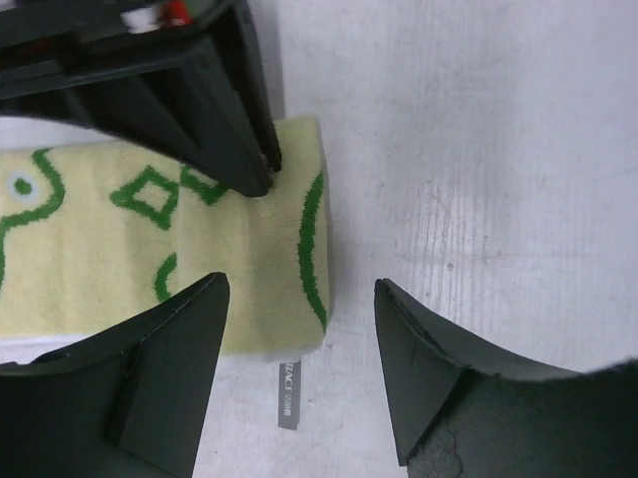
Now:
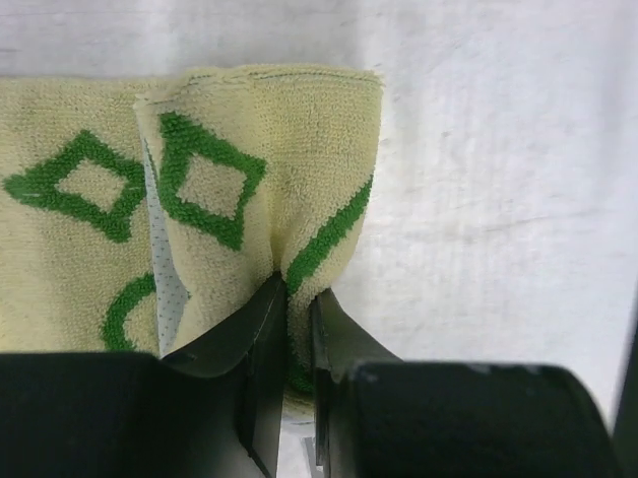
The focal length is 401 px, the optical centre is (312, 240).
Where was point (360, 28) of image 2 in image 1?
[361, 110]
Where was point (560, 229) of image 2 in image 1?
[539, 266]
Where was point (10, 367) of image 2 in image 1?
on the gripper
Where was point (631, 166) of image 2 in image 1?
[614, 218]
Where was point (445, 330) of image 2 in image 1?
hidden
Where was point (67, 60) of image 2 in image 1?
hidden
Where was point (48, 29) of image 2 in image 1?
hidden
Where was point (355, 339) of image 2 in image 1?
on the gripper
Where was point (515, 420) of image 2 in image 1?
on the gripper
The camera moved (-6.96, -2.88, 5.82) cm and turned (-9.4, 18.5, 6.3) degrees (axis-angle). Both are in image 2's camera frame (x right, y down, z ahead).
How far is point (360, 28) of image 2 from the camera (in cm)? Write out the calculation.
Match in image 1: (361, 110)
Lens distortion: small
Corrected for the turn = (361, 110) rotated by (9.4, -18.5, -6.3) degrees = (209, 31)
Parallax in x = 209 - 360 = -151 px
Pixels from centre = 209 - 312 = -103 px
Depth = (focal length * move right - pixels from centre * move ahead) / parallax = (401 * (-6.96) - (-103) * 5.82) / (-151) = (-2790.96 - (-599.46)) / (-151) = -2191.5 / (-151) = 14.5 cm
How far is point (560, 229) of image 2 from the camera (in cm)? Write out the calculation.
Match in image 1: (539, 266)
Lens distortion: small
Corrected for the turn = (539, 266) rotated by (9.4, -18.5, -6.3) degrees = (389, 185)
Parallax in x = 389 - 560 = -171 px
Pixels from centre = 389 - 312 = 77 px
Depth = (focal length * move right - pixels from centre * move ahead) / parallax = (401 * (-6.96) - 77 * 5.82) / (-171) = (-2790.96 - 448.14) / (-171) = -3239.1 / (-171) = 18.9 cm
